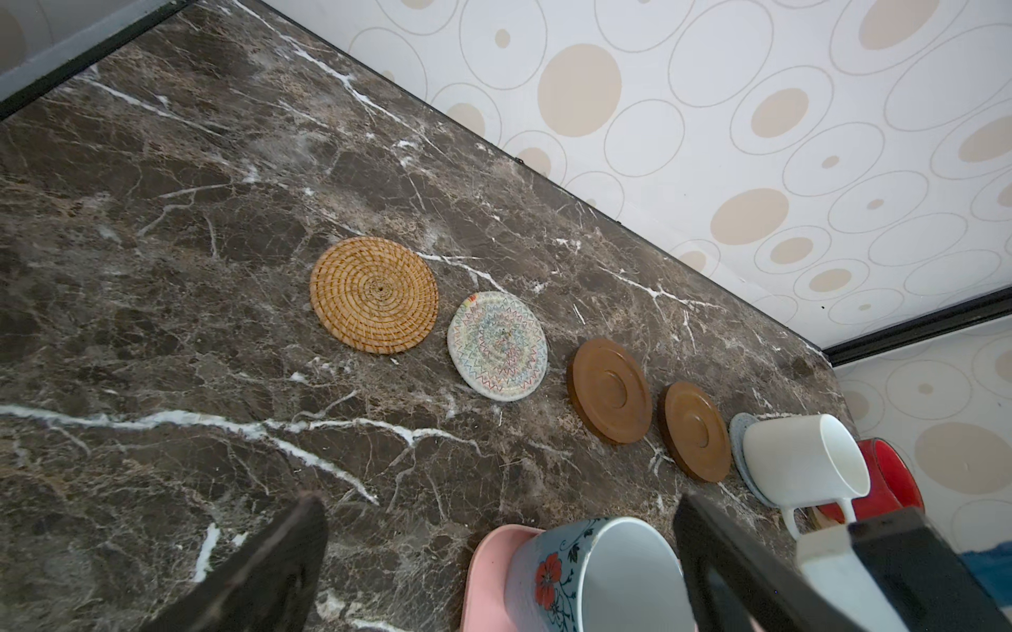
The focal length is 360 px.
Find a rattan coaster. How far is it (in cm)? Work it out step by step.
Location: (374, 293)
Endpoints: (310, 295), (438, 295)
Size in pixels = 438 - 310 = 128 px
Physical size ≈ 10.4 cm
Depth = focal length × physical size / size in pixels = 360 × 10.4 / 128 = 29.2 cm
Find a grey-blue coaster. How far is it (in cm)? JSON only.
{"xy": [743, 420], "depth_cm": 48.2}
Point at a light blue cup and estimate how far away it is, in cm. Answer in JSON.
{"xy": [595, 575], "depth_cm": 24.8}
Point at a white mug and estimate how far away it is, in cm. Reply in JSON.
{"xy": [806, 466], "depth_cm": 38.5}
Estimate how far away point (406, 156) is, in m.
0.397
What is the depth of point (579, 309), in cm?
42.7
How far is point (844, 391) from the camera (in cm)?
73.9
